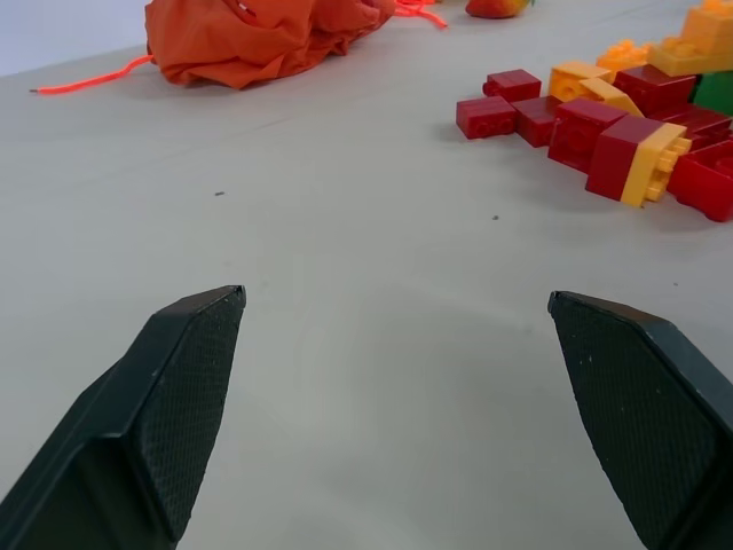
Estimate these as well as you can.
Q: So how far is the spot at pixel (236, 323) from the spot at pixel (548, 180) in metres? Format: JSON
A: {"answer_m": 0.212}
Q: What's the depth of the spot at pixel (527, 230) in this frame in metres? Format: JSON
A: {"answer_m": 0.219}
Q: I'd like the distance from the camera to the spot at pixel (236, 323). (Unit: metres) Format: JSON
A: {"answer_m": 0.097}
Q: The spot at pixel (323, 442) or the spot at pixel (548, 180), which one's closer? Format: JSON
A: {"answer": "spot at pixel (323, 442)"}
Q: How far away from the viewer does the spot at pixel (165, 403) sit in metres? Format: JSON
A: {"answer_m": 0.063}
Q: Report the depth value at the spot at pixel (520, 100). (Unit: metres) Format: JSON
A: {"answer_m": 0.325}
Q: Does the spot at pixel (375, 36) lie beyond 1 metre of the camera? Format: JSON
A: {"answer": false}
